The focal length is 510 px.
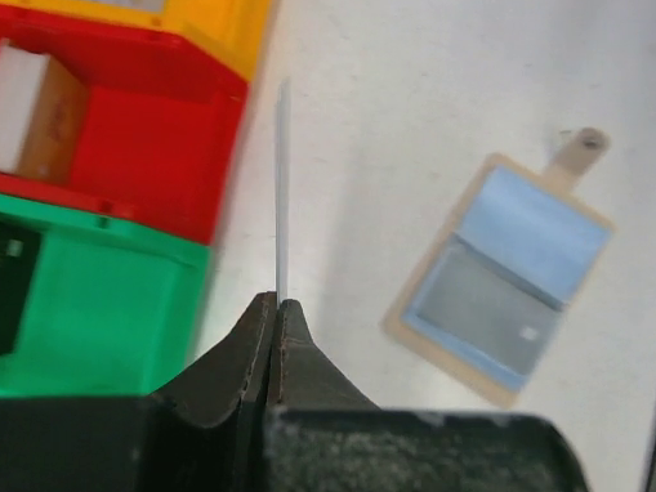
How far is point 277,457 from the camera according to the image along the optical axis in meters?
0.032

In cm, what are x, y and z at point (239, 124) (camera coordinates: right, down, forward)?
(-6.3, -8.6, 35.5)

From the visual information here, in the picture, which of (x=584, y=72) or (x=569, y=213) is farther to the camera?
(x=584, y=72)

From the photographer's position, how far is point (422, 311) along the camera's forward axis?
0.367 meters

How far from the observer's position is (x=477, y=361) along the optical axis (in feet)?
1.189

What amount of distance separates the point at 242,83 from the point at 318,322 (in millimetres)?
178

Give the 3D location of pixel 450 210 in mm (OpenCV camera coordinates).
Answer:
(90, -26, 382)

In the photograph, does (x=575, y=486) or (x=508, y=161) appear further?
(x=508, y=161)

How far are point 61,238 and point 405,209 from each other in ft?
0.840

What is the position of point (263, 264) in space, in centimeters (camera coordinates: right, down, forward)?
(-4.7, 1.4, 37.0)

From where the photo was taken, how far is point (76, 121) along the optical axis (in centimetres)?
36.9

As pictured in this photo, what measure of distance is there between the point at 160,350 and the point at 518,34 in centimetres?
35.8

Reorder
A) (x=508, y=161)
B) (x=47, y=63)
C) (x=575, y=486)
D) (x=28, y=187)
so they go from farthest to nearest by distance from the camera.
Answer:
(x=508, y=161)
(x=47, y=63)
(x=28, y=187)
(x=575, y=486)

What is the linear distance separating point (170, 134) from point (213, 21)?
9.6cm

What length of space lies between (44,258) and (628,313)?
0.429 meters

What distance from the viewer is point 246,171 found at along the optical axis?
0.380 meters

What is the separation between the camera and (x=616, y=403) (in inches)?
14.39

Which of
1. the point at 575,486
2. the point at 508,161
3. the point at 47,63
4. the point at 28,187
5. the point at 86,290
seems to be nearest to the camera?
the point at 575,486

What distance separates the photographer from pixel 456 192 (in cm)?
38.4

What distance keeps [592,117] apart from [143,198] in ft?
1.133

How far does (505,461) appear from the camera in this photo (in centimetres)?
3.2

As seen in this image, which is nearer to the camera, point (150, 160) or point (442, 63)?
point (150, 160)

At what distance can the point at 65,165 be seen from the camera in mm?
364
